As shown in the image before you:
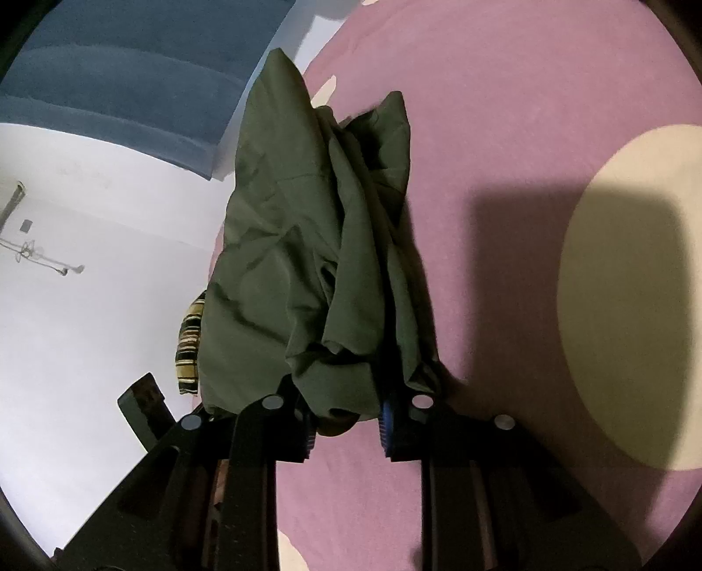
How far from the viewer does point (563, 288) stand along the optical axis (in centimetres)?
7.7

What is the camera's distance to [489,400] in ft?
0.303

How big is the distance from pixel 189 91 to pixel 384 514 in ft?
2.958

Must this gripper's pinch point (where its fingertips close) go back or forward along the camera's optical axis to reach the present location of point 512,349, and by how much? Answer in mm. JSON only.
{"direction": "back", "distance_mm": 39}

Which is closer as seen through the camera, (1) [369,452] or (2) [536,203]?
(2) [536,203]

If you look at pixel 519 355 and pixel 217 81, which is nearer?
pixel 519 355

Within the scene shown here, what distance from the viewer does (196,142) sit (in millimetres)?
662

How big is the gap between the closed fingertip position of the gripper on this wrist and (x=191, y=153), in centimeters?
90.4

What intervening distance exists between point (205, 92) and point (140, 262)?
3.292 ft

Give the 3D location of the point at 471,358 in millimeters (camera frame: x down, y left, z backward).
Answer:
(32, -51, -105)

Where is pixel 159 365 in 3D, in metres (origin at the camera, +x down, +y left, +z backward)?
(0.390, 0.908, -1.002)

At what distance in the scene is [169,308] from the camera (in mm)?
1138

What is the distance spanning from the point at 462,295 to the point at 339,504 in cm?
16.3

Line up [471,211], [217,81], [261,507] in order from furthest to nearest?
[217,81], [471,211], [261,507]

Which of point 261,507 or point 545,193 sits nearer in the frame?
point 261,507

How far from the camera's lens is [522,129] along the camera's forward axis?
9.7 cm

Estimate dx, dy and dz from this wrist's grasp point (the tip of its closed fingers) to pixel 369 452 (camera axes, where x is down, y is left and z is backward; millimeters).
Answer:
(63, -10, -9)

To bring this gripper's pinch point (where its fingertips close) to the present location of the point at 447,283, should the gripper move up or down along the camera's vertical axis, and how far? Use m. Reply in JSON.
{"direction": "up", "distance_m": 0.036}

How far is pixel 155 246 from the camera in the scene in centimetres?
118.5

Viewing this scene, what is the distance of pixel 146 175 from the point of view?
2.766 ft

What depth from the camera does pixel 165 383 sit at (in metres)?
0.988

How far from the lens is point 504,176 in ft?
0.346

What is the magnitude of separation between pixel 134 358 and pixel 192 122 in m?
1.048

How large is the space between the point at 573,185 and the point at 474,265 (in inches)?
2.33

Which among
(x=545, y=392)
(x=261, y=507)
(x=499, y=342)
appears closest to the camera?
(x=261, y=507)

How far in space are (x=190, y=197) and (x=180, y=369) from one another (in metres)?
0.716

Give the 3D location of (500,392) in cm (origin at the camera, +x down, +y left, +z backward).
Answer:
(4.3, -5.9, -8.9)
